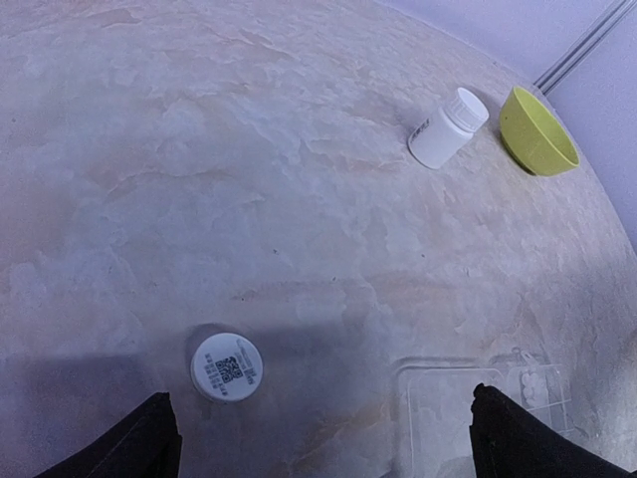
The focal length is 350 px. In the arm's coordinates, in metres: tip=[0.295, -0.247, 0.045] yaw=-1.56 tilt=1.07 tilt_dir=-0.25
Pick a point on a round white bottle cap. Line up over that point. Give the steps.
Round white bottle cap: at (226, 365)
Going straight down, the gripper lands at: (280, 419)
Gap right in the image ≈ -0.025 m
Gap up in the image ≈ 0.017 m
Image right, in the arm's axes = (cos(yaw), sin(yaw)) = (cos(-1.56), sin(-1.56)) = (0.011, -1.000)
Image up, in the arm's axes = (-sin(yaw), cos(yaw)) = (1.000, 0.011)
Move = gap right * image right + gap up * image up = -0.025 * (0.011, -1.000) + 0.017 * (1.000, 0.011) = (0.017, 0.025) m
Goal = tip + move = (0.295, -0.247) + (0.017, 0.025) = (0.312, -0.222) m
Length of the move = sqrt(0.017^2 + 0.025^2) = 0.030 m
Already lined up (within 0.02 m)? 0.030 >= 0.02, so no
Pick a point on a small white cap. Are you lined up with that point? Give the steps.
Small white cap: at (465, 110)
Going straight down, the gripper lands at: (280, 419)
Gap right in the image ≈ 0.096 m
Gap up in the image ≈ 0.170 m
Image right, in the arm's axes = (cos(yaw), sin(yaw)) = (cos(-1.56), sin(-1.56)) = (0.011, -1.000)
Image up, in the arm's axes = (-sin(yaw), cos(yaw)) = (1.000, 0.011)
Move = gap right * image right + gap up * image up = 0.096 * (0.011, -1.000) + 0.170 * (1.000, 0.011) = (0.171, -0.094) m
Goal = tip + move = (0.295, -0.247) + (0.171, -0.094) = (0.466, -0.341) m
Length of the move = sqrt(0.171^2 + (-0.094)^2) = 0.195 m
Lined up (within 0.02 m)? 0.195 >= 0.02, so no
